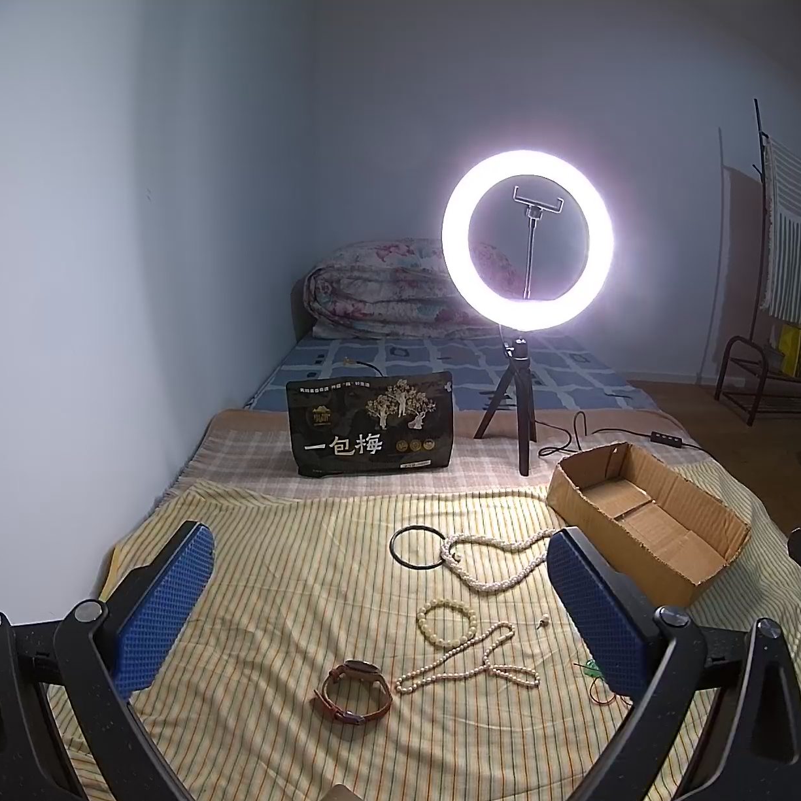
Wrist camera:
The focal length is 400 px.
Counting sideways only, which of the brown leather watch at pixel x=353, y=691 or the tripod at pixel x=523, y=395 sits farther from the right side of the frame?
A. the brown leather watch B. the tripod
A
If I want to set a napkin beside the tripod at pixel x=523, y=395 on the side facing the brown leather watch at pixel x=353, y=691, which side of the tripod at pixel x=523, y=395 is that in the image, right or left?
A. left B. right
A
Suppose a leash fixed at the camera lets a toy go as far as the small earring at pixel x=543, y=620 at most. Could the toy get to the tripod at pixel x=523, y=395?
A. no B. yes
A
A scan reads the image's pixels row by row starting from the bottom. Which does it reach first, the brown leather watch at pixel x=353, y=691 or the tripod at pixel x=523, y=395?
A. the brown leather watch B. the tripod
A
If the yellow striped cloth at pixel x=277, y=588 must leave the photo by the nearest side, which way does it travel, right or left?
A. left B. right
A
Taking x to grow rightward, would the offset dx = x_object - x_centre for the yellow striped cloth at pixel x=277, y=588 be positive or negative?
A. negative B. positive
A
